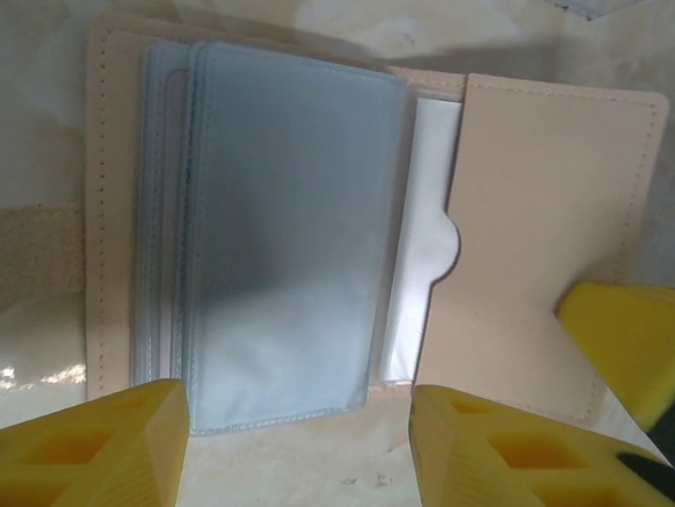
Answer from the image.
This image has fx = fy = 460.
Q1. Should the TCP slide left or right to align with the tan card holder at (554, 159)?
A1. Right.

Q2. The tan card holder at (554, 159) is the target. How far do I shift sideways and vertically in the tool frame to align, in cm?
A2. Right: 7.6 cm, up: 3.4 cm.

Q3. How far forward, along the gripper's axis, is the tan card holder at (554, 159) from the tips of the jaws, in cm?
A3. Approximately 6.3 cm.

